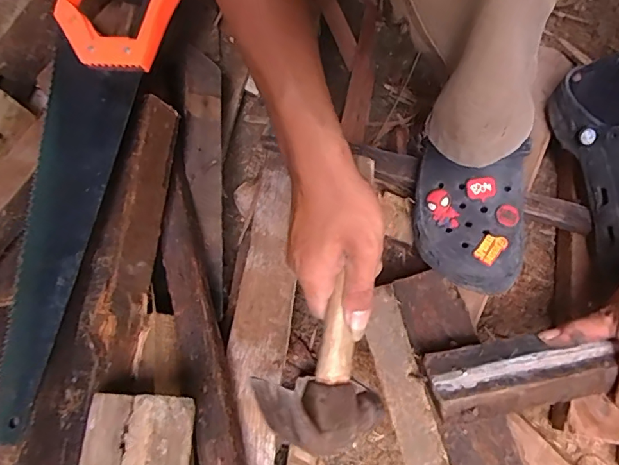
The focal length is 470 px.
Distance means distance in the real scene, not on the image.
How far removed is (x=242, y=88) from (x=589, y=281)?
45.3 centimetres

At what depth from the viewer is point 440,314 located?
1.473ft

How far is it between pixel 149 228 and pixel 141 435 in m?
0.17

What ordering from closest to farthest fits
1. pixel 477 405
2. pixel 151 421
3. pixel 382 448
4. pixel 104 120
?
pixel 151 421 → pixel 477 405 → pixel 104 120 → pixel 382 448

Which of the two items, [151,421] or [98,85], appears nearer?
[151,421]

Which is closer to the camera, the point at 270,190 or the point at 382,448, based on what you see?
the point at 382,448

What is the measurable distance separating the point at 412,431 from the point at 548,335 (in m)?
0.14

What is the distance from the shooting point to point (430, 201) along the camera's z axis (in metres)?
0.46

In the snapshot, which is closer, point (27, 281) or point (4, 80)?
point (27, 281)

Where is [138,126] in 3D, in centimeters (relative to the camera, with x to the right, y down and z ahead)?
(-15.0, -9.3, 41.7)

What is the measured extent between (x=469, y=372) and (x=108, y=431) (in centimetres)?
27.5

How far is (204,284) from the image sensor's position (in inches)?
16.79

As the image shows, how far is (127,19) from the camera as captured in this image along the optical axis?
0.45 metres

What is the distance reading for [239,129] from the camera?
0.60m

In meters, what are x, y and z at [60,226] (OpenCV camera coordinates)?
(-0.198, -0.005, 0.382)

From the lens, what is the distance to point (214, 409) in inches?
15.10

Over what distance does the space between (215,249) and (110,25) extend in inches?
9.72

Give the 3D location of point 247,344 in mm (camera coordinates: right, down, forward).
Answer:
(-56, 103, 439)

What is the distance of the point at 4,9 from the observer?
523 mm

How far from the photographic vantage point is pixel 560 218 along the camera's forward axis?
0.47 meters

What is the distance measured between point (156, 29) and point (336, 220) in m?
0.26

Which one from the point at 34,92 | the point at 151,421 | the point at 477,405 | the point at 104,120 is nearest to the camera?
the point at 151,421

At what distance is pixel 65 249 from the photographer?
1.234 feet
